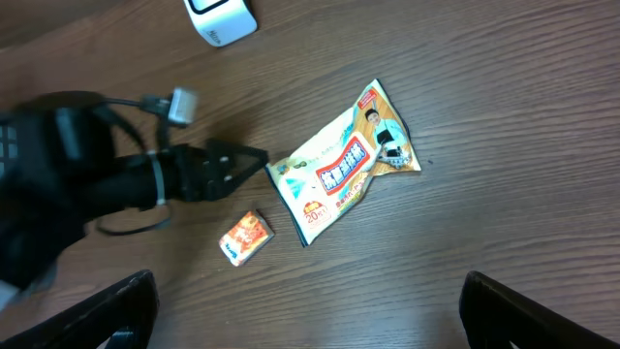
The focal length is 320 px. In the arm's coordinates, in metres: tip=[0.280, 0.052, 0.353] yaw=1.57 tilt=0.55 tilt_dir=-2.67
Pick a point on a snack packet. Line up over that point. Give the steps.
Snack packet: pixel (360, 149)
Where the gripper would land: (378, 212)
Error right in the picture ≈ -0.020 m
Error up in the picture ≈ 0.084 m
Picture right, in the arm's axes = (cos(yaw), sin(yaw)) = (cos(1.57), sin(1.57)) = (0.001, 1.000)
Picture up, in the arm's axes = (-sin(yaw), cos(yaw)) = (-1.000, 0.001)
Move = error right × picture right + error up × picture up = -0.020 × (0.001, 1.000) + 0.084 × (-1.000, 0.001) = (-0.084, -0.020) m
Goal = tip + move = (0.280, 0.052) + (-0.084, -0.020) = (0.196, 0.032) m
Length of the move = √((-0.084)² + (-0.020)²) = 0.086 m
Already lined up (within 0.02 m)? 0.086 ≥ 0.02, so no
